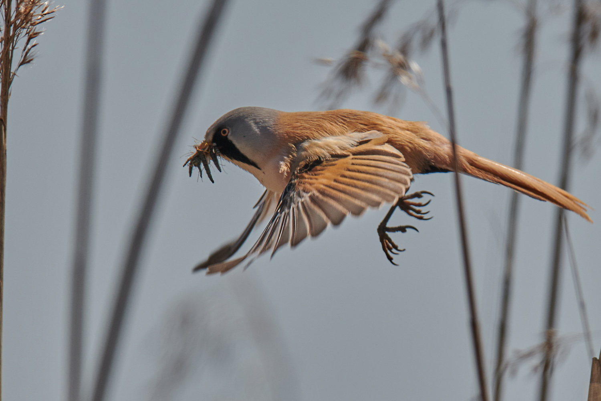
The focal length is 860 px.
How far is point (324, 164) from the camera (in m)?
0.325
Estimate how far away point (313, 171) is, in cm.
32.2
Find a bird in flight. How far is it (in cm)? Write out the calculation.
Position in the image: (340, 173)
Edge pixels: (190, 173), (580, 200)
Span in pixels = sqrt((580 - 190)^2 + (200 - 173)^2) = 391 px
Real span: about 15.0 cm
Distance from the camera = focal length * real span / span in pixels = 860 * 15.0 / 391 = 33.0 cm
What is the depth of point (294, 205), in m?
0.305
